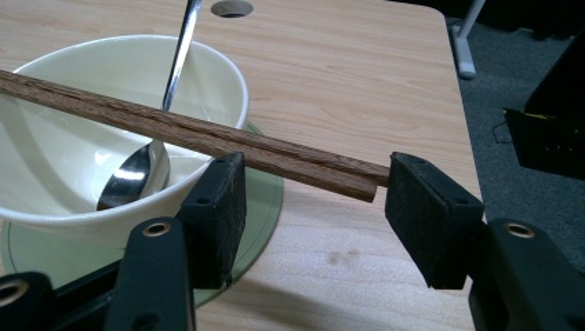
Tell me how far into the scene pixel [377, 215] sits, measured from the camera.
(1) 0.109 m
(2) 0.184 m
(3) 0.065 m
2
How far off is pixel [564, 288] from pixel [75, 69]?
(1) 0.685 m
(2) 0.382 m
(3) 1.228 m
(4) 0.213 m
4
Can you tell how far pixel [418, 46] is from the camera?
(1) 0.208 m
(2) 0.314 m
2
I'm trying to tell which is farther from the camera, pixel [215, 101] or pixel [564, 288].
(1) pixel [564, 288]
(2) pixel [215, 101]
2
